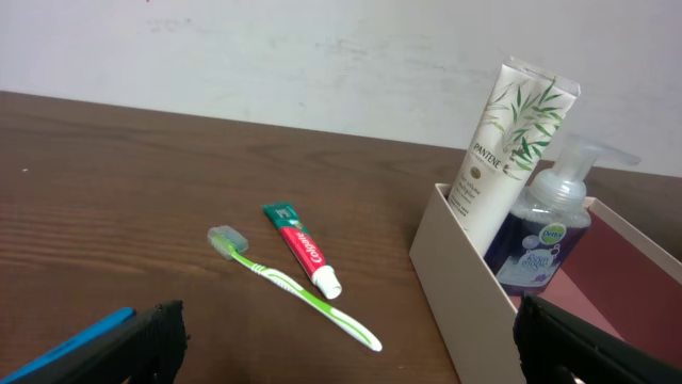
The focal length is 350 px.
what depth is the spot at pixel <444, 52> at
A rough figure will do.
About 56 cm
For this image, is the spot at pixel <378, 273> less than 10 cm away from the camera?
No
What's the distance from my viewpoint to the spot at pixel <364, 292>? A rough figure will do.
About 32 cm
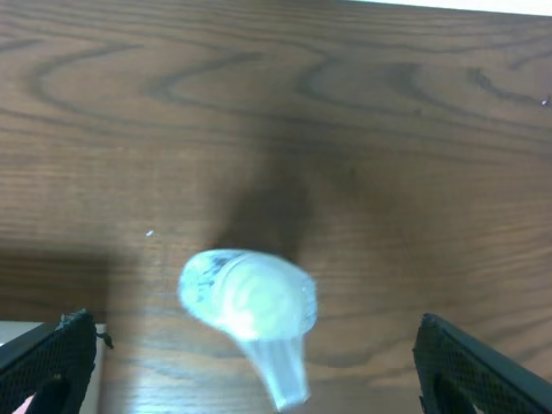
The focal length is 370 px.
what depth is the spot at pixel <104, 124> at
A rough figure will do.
About 31 cm
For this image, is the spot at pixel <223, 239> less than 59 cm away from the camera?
Yes
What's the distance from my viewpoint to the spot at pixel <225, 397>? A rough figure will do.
About 29 cm
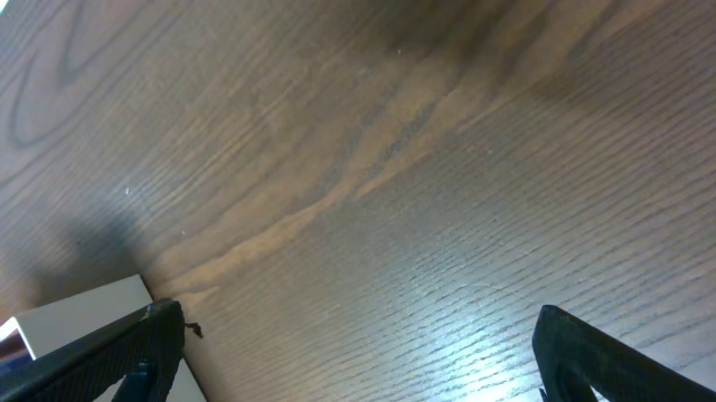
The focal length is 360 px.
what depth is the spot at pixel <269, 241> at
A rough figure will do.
About 27 cm
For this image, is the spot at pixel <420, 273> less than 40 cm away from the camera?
Yes
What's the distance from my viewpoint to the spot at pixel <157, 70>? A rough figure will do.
About 29 cm
